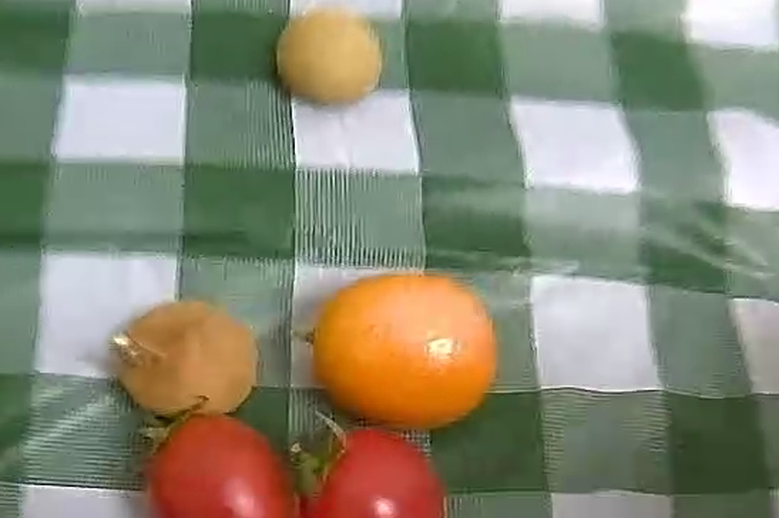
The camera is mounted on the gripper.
Question: Reading this image like a line of English text, which would you reach first, the brown fruit located at x=188, y=355 or the yellow ball?
Answer: The brown fruit.

Question: For the slowest grab of the brown fruit located at x=188, y=355, should the gripper parked at the right or left edge of the picture be used?
Answer: Right.

